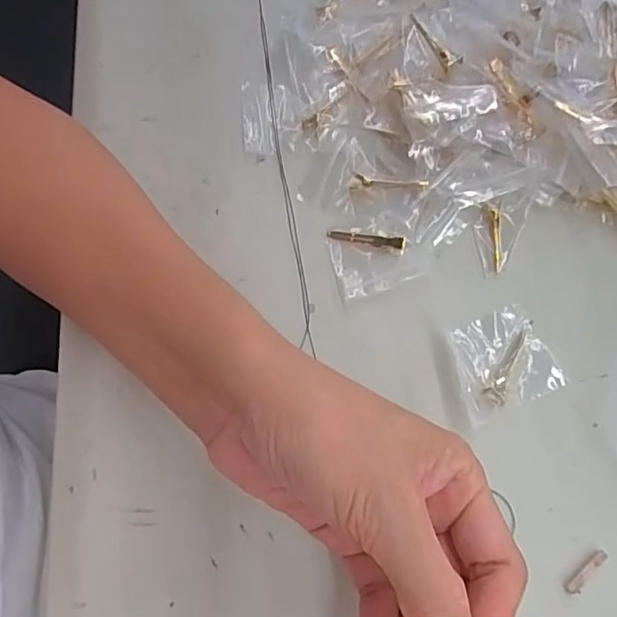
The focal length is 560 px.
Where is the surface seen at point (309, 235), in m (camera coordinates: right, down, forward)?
(0.001, -0.041, 0.314)

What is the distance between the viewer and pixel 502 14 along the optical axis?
1.098 ft

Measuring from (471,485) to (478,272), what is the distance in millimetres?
140

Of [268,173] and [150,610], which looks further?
[268,173]

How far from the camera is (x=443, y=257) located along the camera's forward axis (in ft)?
1.020

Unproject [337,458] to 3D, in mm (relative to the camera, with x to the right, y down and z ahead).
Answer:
(9, 47, 175)

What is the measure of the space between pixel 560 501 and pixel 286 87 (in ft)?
0.909

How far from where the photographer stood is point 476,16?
0.333 metres

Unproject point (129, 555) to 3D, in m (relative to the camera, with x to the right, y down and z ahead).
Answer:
(-0.082, 0.114, 0.257)

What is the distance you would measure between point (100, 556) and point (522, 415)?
0.212m

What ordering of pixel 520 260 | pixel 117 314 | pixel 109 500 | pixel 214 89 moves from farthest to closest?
pixel 214 89 → pixel 520 260 → pixel 109 500 → pixel 117 314

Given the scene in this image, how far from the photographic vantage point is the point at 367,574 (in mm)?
218

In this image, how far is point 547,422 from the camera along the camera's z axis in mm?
276

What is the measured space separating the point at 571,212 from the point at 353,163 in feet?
0.422

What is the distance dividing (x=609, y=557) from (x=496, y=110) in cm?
23.4

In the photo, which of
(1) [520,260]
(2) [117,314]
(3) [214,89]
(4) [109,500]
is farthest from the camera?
(3) [214,89]

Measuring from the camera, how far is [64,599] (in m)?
0.250

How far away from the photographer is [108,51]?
1.197ft

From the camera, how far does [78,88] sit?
0.358 meters

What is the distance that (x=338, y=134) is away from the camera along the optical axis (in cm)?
33.0

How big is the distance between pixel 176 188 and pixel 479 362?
19.6 centimetres

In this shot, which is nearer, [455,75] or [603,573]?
[603,573]

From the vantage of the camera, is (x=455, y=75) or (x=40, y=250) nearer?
(x=40, y=250)
